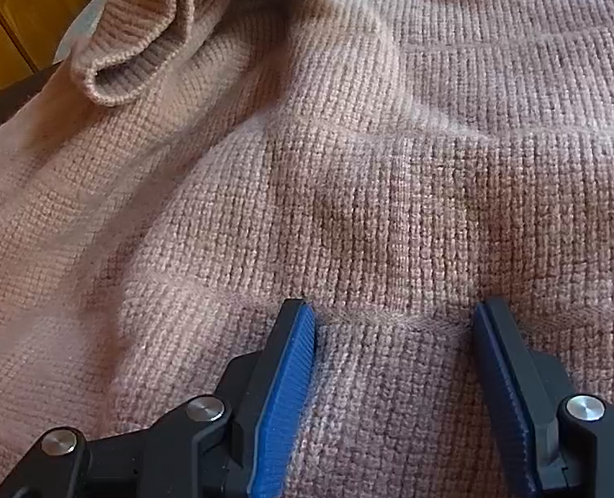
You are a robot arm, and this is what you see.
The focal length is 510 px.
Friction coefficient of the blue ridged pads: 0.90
[request] Could you check if the spot at pixel (338, 282) is closer to the camera than 18 cm?
[reply] Yes
[request] how far is it the spot at pixel (456, 214) to the pink chunky-knit sweater at (479, 146)
In centimetres, please. Just the number.
[reply] 2.0
[request] Looking at this photo, is the pink chunky-knit sweater at (479, 146) or the spot at pixel (434, 42) farther from where the picture was taken?
[reply] spot at pixel (434, 42)
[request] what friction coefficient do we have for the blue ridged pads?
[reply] 0.90 for the blue pads
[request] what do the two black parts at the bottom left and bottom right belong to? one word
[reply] Gripper
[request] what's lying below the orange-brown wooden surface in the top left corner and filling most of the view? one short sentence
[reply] A pink knitted fabric item is lying there.
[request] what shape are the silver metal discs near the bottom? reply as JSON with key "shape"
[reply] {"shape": "round"}
